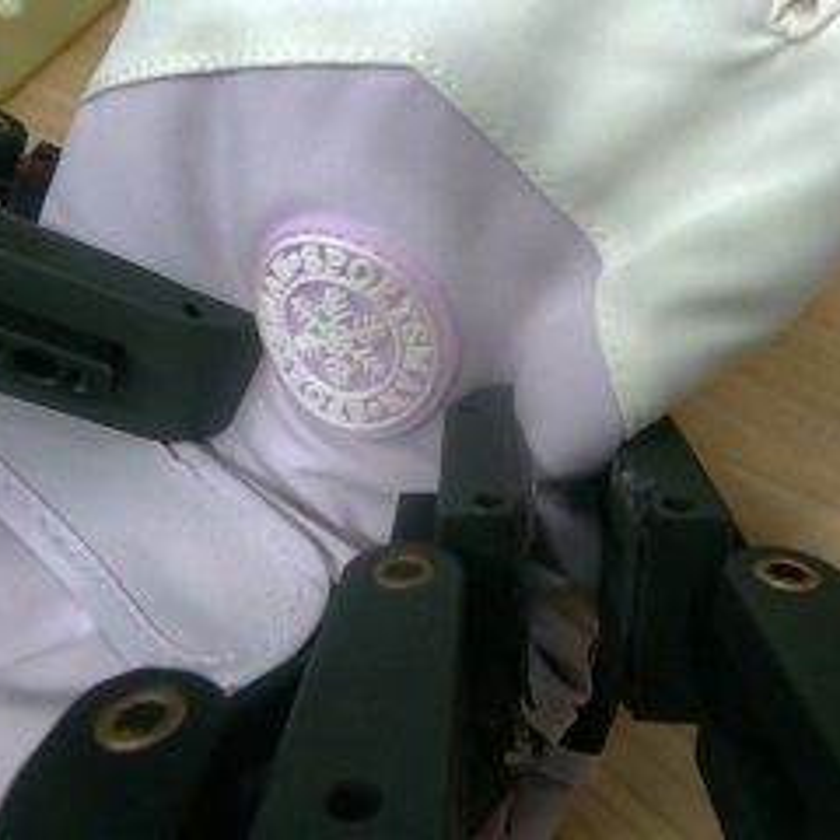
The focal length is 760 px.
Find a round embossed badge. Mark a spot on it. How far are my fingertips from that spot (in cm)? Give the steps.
Where the fingertips would meet: at (535, 463), depth ≈ 11.2 cm
Round embossed badge: at (355, 323), depth ≈ 8.4 cm
Ahead = object depth − fingertip depth = 8.4 − 11.2 = -2.8 cm
Right of the fingertips ≈ -2.2 cm
Down from the fingertips ≈ -1.7 cm
Distance = √(ahead² + right² + down²) = √((-2.8)² + (-2.2)² + (-1.7)²) = 3.9 cm
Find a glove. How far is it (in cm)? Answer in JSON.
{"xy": [533, 197], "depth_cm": 7.7}
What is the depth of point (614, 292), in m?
0.080
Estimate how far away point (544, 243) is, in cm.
8.0
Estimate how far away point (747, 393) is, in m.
0.148
